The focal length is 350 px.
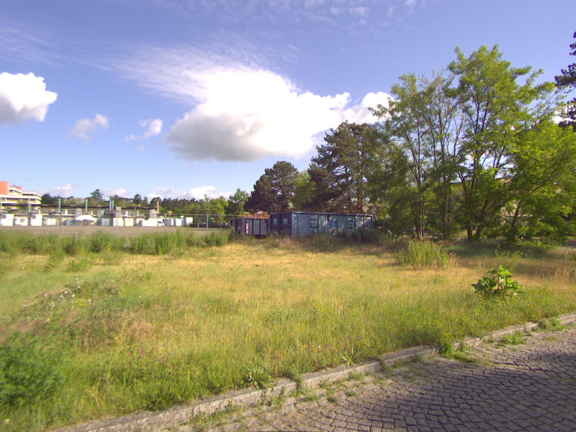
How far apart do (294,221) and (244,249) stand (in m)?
6.09

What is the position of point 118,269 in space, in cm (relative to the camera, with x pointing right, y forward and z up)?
(-445, 930, -136)

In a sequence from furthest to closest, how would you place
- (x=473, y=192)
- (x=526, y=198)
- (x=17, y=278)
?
(x=473, y=192) > (x=526, y=198) > (x=17, y=278)

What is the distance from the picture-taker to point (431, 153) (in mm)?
20395

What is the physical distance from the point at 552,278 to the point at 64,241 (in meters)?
15.6

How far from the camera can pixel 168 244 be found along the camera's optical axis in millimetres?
14247

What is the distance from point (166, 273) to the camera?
8.88m

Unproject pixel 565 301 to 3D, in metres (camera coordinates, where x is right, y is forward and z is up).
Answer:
(5.04, 6.42, -1.49)

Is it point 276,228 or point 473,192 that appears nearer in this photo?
point 473,192

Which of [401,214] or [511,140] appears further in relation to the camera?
[401,214]

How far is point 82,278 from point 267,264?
539cm

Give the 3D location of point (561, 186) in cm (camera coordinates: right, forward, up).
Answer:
(1183, 1535, 122)

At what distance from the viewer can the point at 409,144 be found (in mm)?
21848

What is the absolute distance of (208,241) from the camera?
53.2ft

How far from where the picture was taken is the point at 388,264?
37.8 feet

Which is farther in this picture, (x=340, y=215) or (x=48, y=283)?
(x=340, y=215)

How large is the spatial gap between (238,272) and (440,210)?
529 inches

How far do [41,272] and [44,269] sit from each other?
30.3 inches

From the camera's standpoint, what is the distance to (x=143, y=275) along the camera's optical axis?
8265 millimetres

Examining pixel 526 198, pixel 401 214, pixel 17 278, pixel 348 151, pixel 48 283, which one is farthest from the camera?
pixel 348 151

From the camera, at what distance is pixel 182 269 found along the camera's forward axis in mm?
9740

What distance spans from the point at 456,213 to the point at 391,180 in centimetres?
392

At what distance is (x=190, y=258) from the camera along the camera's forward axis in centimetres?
1258
